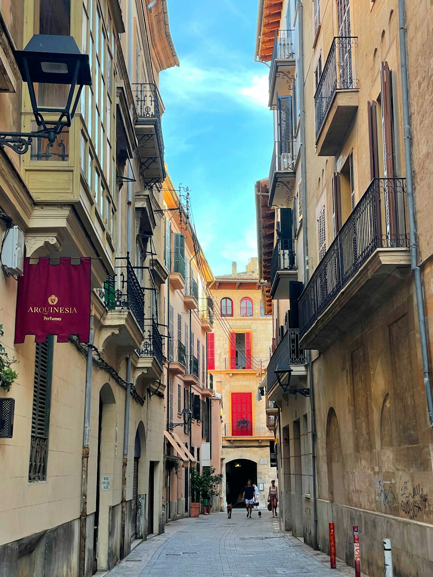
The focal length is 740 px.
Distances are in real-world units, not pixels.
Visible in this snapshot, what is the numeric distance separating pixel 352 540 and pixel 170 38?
58.8ft

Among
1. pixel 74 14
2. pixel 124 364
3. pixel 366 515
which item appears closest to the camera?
pixel 74 14

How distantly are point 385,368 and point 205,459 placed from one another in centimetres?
2883

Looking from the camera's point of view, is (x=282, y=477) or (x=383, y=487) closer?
(x=383, y=487)

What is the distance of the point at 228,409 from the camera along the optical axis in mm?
55750

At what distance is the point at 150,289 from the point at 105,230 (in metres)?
9.74

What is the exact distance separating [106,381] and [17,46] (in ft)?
27.4

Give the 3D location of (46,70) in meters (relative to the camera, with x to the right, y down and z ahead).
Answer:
(-1.52, -1.96, 6.61)

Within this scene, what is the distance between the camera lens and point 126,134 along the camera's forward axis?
14.2 m

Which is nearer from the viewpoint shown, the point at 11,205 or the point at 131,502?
the point at 11,205

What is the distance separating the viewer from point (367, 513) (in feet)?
41.2

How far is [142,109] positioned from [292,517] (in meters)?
14.0

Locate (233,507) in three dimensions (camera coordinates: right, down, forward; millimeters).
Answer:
(1313, 17226, 58094)

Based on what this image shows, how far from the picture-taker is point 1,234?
7418mm

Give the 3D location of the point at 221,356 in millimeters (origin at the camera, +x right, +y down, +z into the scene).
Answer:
(391, 5338, 57906)

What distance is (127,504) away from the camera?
17.8m

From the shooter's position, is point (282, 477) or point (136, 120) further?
point (282, 477)

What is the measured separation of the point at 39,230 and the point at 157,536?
17.0 m

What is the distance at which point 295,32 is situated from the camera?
74.5ft

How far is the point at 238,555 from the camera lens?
692 inches

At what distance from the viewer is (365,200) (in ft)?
36.5

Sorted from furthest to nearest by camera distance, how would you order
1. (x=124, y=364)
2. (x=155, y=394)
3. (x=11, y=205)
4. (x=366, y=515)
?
1. (x=155, y=394)
2. (x=124, y=364)
3. (x=366, y=515)
4. (x=11, y=205)

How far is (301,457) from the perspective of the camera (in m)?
21.5
